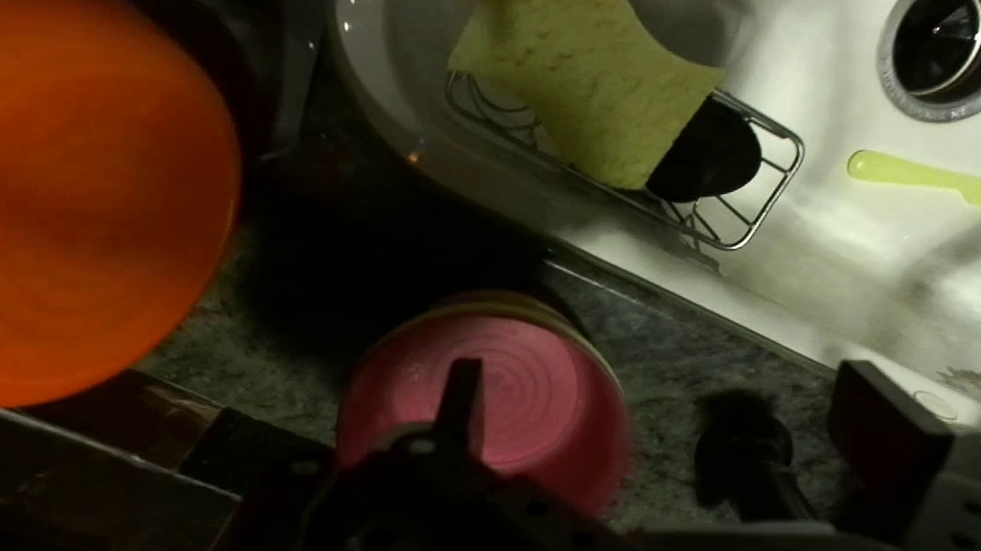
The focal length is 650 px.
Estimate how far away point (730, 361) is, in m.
0.312
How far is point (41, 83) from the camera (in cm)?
12.9
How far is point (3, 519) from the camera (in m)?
0.226
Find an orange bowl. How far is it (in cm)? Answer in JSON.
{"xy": [102, 165], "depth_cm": 14.9}
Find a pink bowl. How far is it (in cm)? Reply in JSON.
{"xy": [557, 423], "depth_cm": 31.1}
